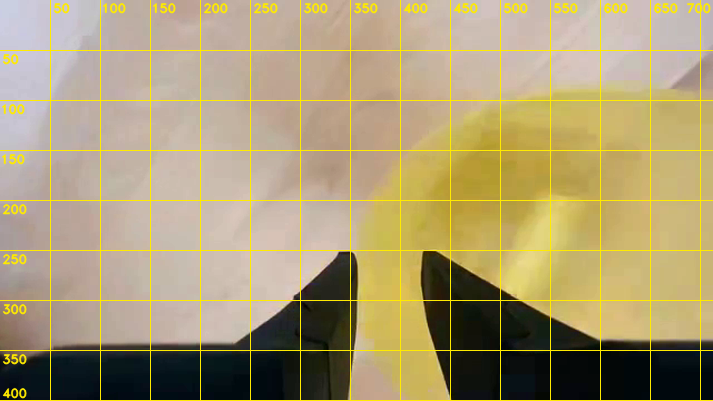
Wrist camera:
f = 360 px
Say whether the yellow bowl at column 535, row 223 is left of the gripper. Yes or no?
no
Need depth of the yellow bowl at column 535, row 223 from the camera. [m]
0.15
